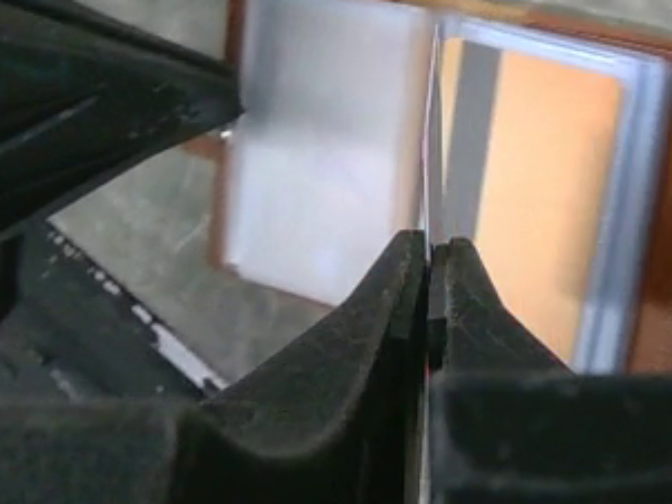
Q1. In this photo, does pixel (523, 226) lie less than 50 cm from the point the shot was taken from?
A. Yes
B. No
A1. A.

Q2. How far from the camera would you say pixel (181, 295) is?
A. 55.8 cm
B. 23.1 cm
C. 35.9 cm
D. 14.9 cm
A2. C.

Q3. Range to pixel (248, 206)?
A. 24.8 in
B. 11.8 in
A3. B.

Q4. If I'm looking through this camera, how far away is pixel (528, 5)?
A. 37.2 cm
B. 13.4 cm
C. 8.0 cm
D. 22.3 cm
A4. D.

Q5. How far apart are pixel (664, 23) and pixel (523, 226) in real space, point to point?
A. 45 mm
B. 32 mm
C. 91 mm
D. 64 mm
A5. D.

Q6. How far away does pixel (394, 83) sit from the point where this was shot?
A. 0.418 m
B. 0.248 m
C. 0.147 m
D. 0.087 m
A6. B.

